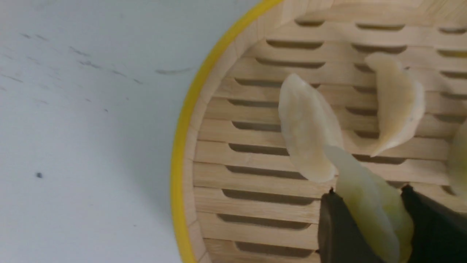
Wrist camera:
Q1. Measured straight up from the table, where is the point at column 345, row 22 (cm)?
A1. 3 centimeters.

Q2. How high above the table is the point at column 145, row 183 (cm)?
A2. 0 centimeters.

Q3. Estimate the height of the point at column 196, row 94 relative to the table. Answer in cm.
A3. 6 centimeters.

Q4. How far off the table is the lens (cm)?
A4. 22 centimeters.

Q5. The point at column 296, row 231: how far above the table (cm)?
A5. 3 centimeters.

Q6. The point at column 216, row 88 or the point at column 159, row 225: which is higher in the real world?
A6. The point at column 216, row 88.

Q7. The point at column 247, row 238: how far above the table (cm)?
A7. 3 centimeters.

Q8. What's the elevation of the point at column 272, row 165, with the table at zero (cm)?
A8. 3 centimeters.

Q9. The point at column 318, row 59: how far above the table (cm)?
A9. 3 centimeters.

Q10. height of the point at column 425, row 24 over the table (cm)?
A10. 3 centimeters.

